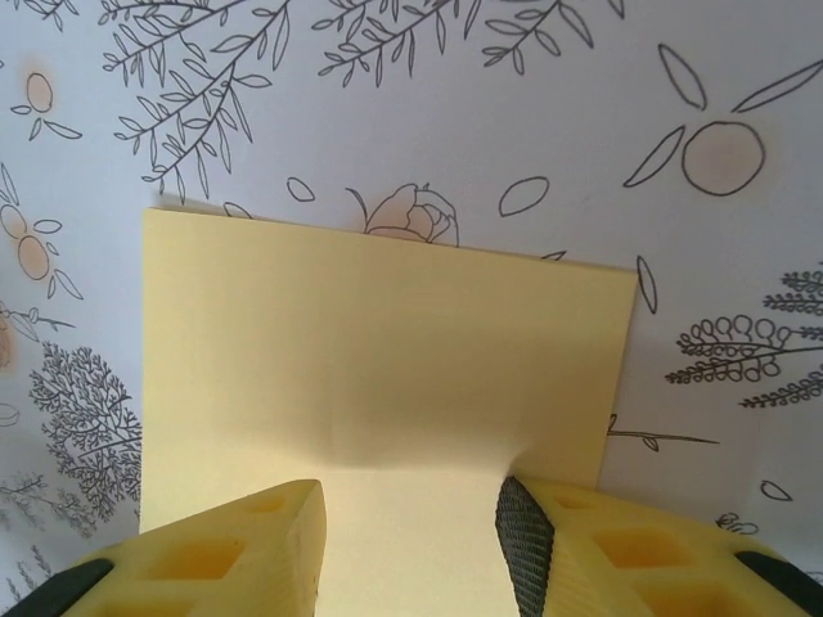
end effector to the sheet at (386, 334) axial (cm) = 1.1
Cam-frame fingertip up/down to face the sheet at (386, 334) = up
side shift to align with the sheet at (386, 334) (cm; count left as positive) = +0.6
